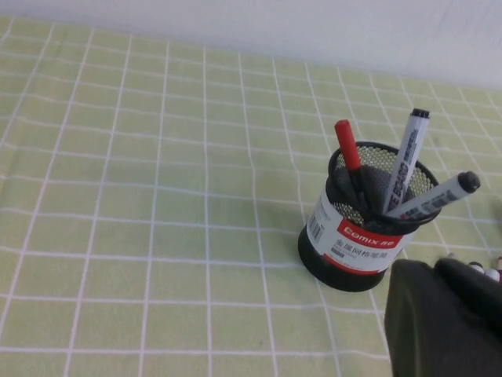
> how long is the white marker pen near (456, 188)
6.5 centimeters.
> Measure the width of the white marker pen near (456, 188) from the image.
1.5 centimeters.
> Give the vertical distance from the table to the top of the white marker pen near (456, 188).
14.4 centimeters.
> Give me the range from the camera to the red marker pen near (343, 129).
36.6 centimeters.
